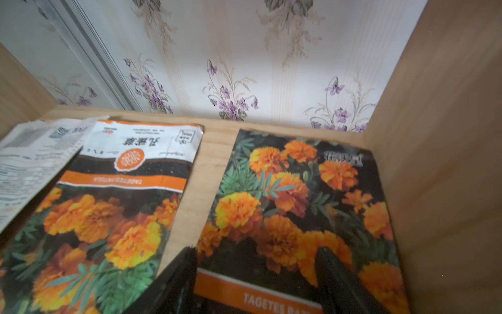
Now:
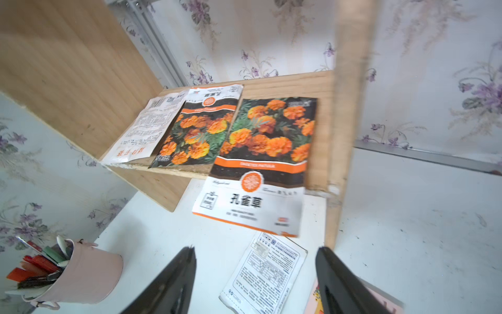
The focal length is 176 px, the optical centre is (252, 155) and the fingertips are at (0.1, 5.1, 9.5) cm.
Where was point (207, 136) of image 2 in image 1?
[103, 278]
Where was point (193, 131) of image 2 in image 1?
[69, 256]
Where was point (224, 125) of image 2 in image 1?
[154, 240]
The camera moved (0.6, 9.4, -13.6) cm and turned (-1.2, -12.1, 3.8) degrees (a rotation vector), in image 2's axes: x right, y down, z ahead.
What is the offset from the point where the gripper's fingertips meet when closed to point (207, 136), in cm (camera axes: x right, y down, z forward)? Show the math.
Same point in image 1: (103, 278)
Lens distortion: small
With the camera's turn undone = (103, 278) rotated by (1.2, 12.1, -3.8) degrees = (166, 264)
Disparity in y = 264 - 136 = 128 px
Pixels from centre = 264 - 155 = 109 px
Depth = (focal length * move down - pixels from centre * move ahead) / disparity = (176 * 9.4 - 109 * (-13.6)) / 128 = (1654.4 - (-1482.4)) / 128 = 3136.8 / 128 = 24.5 cm
Right of the camera = (x - centre x) * depth / focal length = (207 - 252) * 24.5 / 176 = -6.3 cm
Down from the camera = (y - centre y) * depth / focal length = (136 - 155) * 24.5 / 176 = -2.6 cm
Offset = (right, down, depth) - fingertips = (-6.3, -2.6, 24.5) - (0.1, 5.1, 9.5) = (-6.4, -7.7, 15.0) cm
Is that point where the fingertips would close? no
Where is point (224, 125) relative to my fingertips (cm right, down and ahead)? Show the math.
Same point in image 1: (154, 240)
Lens distortion: small
With the camera's turn undone = (154, 240) rotated by (1.2, 12.1, -3.8) degrees = (204, 233)
Disparity in y = 233 - 125 = 108 px
Pixels from centre = 233 - 155 = 78 px
Depth = (focal length * move down - pixels from centre * move ahead) / disparity = (176 * 9.4 - 78 * (-13.6)) / 108 = (1654.4 - (-1060.8)) / 108 = 2715.2 / 108 = 25.1 cm
Right of the camera: about -4.0 cm
Down from the camera: about -4.0 cm
Offset = (right, down, depth) - fingertips = (-4.0, -4.0, 25.1) - (0.1, 5.1, 9.5) = (-4.1, -9.1, 15.6) cm
Is that point where the fingertips would close? no
